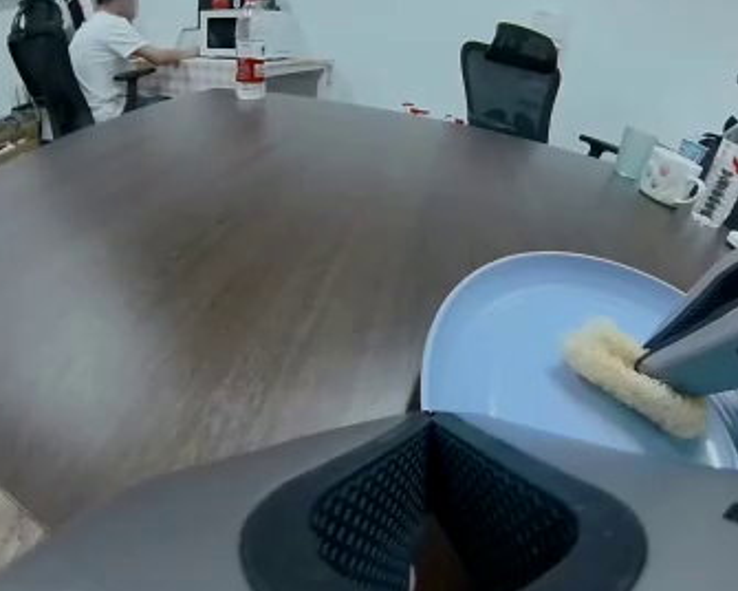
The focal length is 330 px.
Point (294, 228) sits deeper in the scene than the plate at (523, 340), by 0.085m.
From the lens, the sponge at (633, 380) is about 0.137m away.
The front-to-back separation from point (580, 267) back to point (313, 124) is 0.311m.
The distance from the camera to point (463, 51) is 1.216m.
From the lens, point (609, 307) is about 0.214m away.
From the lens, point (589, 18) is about 1.611m away.
